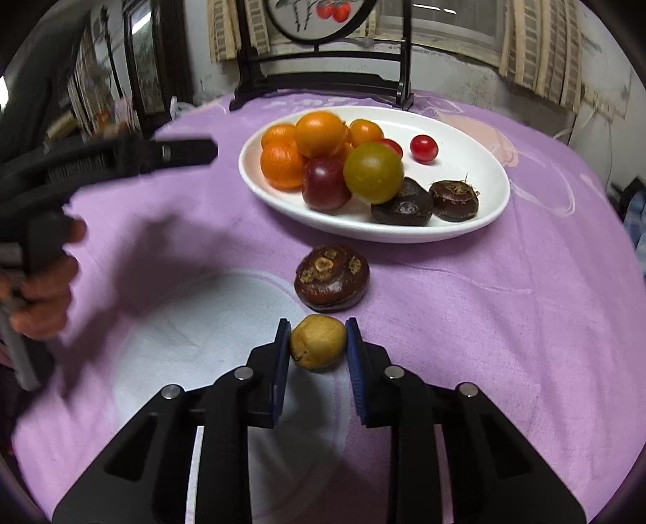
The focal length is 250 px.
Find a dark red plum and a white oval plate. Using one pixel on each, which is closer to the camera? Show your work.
Dark red plum: at (325, 183), depth ≈ 15.4 cm
White oval plate: at (477, 161), depth ≈ 20.3 cm
Comparison: 15.4 < 20.3
Answer: dark red plum
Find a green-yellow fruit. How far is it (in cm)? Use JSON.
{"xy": [373, 172], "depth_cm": 12.9}
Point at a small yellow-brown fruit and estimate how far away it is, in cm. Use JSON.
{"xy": [317, 341], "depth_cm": 10.4}
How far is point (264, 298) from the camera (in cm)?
14.5
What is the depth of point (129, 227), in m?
0.201
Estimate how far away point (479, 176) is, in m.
0.193
